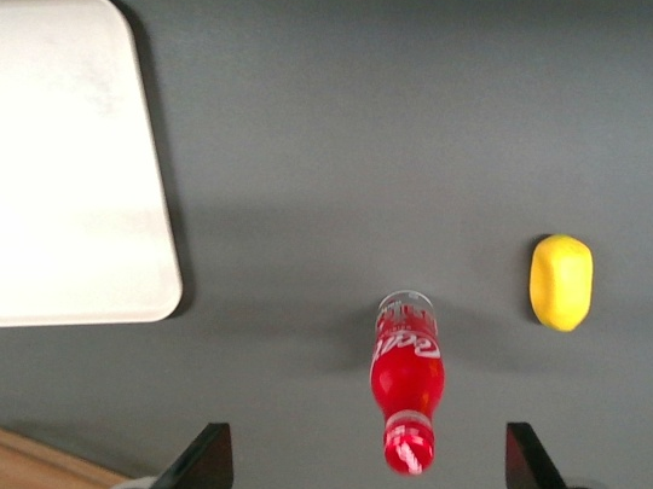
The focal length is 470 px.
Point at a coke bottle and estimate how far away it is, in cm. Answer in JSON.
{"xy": [408, 382], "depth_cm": 28.6}
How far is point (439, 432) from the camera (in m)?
0.462
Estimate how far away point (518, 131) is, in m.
0.369
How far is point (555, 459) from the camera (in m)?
0.470
